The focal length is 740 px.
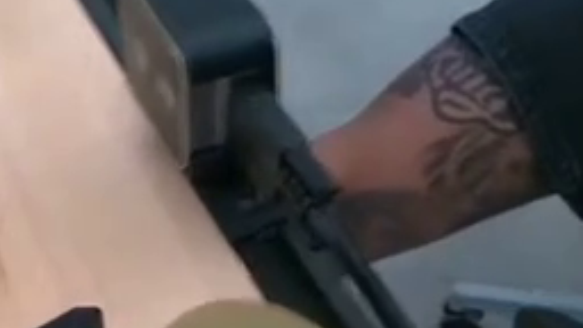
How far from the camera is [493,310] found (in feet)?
3.254

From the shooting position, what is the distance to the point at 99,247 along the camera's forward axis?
0.203m

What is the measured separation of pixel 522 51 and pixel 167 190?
0.444 metres

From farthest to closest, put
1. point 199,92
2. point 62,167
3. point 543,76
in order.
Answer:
point 543,76 → point 62,167 → point 199,92

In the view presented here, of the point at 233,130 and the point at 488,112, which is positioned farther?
the point at 488,112

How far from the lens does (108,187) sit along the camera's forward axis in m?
0.217

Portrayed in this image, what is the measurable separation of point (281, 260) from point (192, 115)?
0.150 ft

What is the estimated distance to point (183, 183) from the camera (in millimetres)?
218

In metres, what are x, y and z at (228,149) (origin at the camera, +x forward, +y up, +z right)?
(0.197, 0.004, -0.017)

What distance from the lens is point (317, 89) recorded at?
137.4 centimetres

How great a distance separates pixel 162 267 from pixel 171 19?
66 mm

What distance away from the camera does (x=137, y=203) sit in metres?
0.213

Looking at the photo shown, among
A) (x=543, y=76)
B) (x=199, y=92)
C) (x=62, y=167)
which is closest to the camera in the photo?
(x=199, y=92)

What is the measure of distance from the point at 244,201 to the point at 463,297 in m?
0.856

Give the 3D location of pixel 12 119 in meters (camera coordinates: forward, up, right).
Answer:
(0.236, 0.014, -0.091)

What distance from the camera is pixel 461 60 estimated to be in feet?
2.046

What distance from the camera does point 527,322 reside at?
0.340 ft

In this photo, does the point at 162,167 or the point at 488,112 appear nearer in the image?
the point at 162,167

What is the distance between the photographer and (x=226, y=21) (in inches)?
7.15

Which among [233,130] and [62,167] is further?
[62,167]

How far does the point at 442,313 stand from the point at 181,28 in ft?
3.136

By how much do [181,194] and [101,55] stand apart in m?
0.070

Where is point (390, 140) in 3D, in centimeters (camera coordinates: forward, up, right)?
(61.9, 1.9, 8.0)
